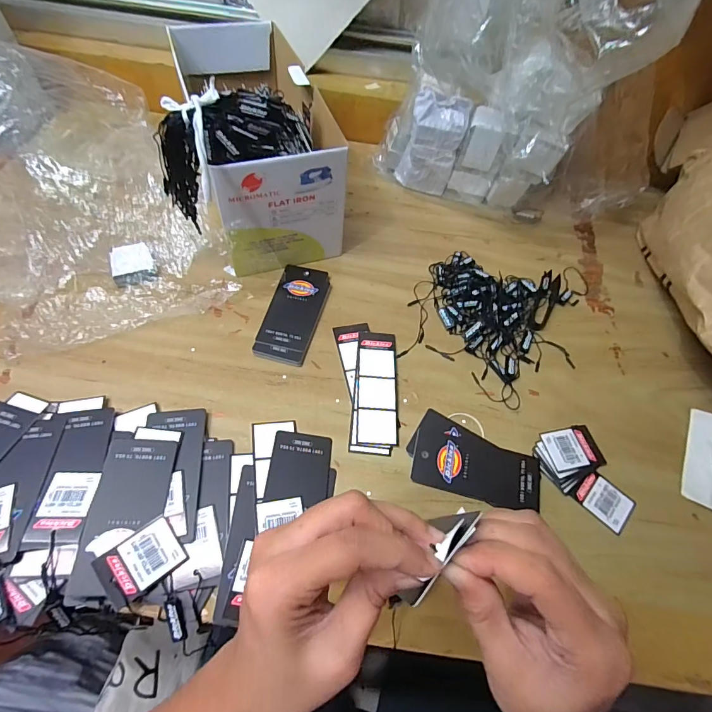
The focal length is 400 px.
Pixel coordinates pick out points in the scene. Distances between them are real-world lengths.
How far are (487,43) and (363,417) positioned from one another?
1.225 ft

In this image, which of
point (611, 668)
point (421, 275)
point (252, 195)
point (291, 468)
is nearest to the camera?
point (611, 668)

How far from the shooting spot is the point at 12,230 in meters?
0.447

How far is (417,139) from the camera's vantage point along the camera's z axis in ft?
1.597

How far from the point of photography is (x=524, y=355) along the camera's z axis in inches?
16.55

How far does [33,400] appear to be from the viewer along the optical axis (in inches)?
13.63

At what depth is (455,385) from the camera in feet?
1.297

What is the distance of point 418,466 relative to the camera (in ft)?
1.135

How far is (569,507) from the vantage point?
34.0cm

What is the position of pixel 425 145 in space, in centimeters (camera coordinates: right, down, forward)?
(8.5, -25.7, 49.1)

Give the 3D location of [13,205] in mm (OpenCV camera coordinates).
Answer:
(-392, -172, 459)

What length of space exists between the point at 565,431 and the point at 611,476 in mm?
52

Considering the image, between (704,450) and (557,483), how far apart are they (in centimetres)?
15.5

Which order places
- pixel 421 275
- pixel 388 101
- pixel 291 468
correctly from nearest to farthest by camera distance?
pixel 291 468, pixel 421 275, pixel 388 101

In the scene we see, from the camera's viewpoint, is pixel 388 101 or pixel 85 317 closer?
pixel 85 317

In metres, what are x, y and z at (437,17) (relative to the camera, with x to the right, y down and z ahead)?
(0.077, -0.322, 0.383)

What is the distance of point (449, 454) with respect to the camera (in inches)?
13.90

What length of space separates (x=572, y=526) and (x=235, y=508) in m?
0.273

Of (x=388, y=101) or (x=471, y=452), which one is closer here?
(x=471, y=452)

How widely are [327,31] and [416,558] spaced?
63.2cm

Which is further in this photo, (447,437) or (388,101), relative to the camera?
(388,101)

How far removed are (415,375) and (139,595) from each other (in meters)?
0.280

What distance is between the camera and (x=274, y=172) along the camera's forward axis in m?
0.359
